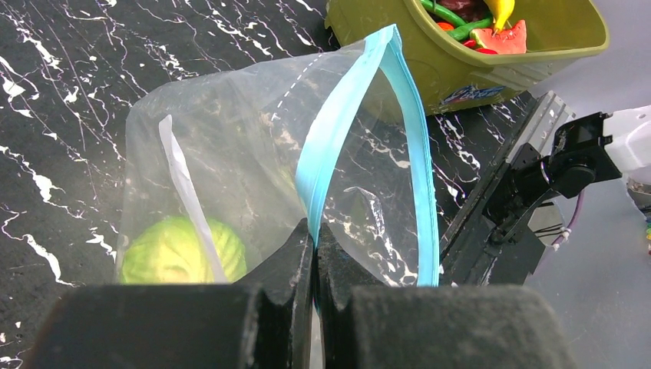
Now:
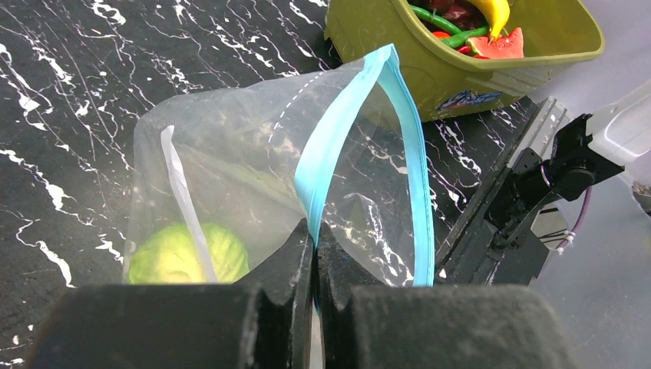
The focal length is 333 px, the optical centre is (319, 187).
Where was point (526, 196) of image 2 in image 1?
[524, 192]
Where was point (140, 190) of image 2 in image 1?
[132, 182]
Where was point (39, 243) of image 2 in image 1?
[26, 236]
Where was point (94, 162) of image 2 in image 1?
[84, 152]
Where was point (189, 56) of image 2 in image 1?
[184, 42]
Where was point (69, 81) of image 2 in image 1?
[56, 66]
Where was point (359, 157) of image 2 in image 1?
[359, 150]
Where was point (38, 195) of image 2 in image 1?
[24, 186]
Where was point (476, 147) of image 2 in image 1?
[475, 141]
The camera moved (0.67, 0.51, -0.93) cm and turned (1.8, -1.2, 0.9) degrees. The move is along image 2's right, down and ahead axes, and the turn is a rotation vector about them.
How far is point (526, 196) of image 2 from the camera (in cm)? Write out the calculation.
In image 1: (524, 192)
Lens distortion: small
With the camera's turn undone = (524, 192) rotated by (-1.8, 1.2, -0.9) degrees = (534, 199)
Parallax in x = 534 − 526 = 8 px, too small to triangulate
Depth by eye ≈ 50.5 cm
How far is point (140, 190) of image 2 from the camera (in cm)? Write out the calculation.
In image 1: (132, 182)
Lens distortion: small
With the camera's turn undone = (132, 182) rotated by (-1.8, 1.2, -0.9) degrees = (141, 195)
Parallax in y = 195 − 190 = 5 px, too small to triangulate
Depth by eye ≈ 34.6 cm
